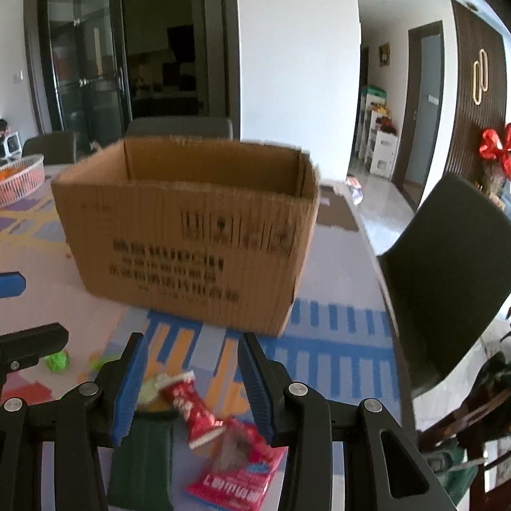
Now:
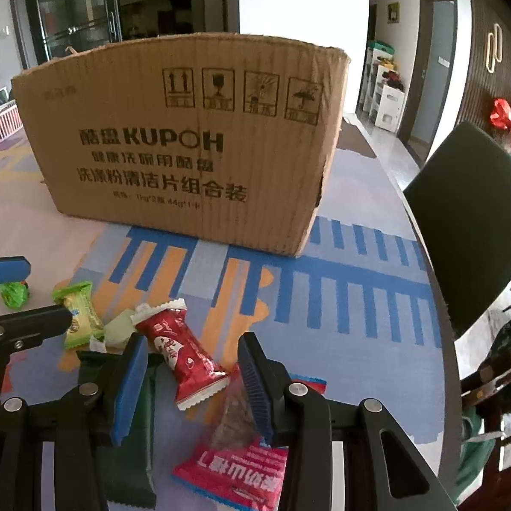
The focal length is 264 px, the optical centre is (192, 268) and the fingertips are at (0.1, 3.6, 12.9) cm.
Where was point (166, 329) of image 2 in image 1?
[181, 393]
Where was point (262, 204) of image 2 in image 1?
[251, 303]
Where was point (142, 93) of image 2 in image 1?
[165, 224]
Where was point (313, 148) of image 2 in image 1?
[287, 269]
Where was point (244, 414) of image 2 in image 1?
[235, 448]
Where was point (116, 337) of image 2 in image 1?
[145, 398]
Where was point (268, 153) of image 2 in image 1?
[255, 272]
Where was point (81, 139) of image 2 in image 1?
[113, 246]
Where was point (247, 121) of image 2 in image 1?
[241, 252]
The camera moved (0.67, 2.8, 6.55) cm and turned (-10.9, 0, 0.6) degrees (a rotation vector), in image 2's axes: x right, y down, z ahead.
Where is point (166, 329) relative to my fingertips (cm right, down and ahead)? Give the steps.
Match in image 1: (181, 393)
Lens distortion: large, but it mostly cancels out here
Corrected for the turn = (181, 393) rotated by (10.9, 0, -0.6) degrees = (183, 336)
Shift in x = 183 − 166 = 17 px
Pixels from centre = 183 − 192 = -9 px
Depth = (focal length × move right − pixels from centre × move ahead) / shift = (264 × 0.67 − (-9) × 6.55) / 17 = (176.88 − (-58.95)) / 17 = 235.83 / 17 = 13.9 cm
Right of the camera = (x − centre x) × depth / focal length = (166 − 192) × 13.9 / 264 = -1.4 cm
Down from the camera = (y − centre y) × depth / focal length = (329 − 268) × 13.9 / 264 = 3.2 cm
From the fingertips = (right, down, depth) − fingertips = (-1.4, 3.2, 13.9) − (0.1, 3.6, 12.9) = (-1.5, -0.4, 1.0) cm
Between the fingers? maybe
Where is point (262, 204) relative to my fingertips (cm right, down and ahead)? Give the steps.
Match in image 1: (251, 303)
Lens distortion: too large to triangulate
Estimated depth ≈ 16.0 cm
Right of the camera ≈ 4.4 cm
Down from the camera ≈ -4.0 cm
From the fingertips = (right, down, depth) − fingertips = (4.4, -4.0, 16.0) − (0.1, 3.6, 12.9) = (4.3, -7.6, 3.1) cm
Between the fingers? no
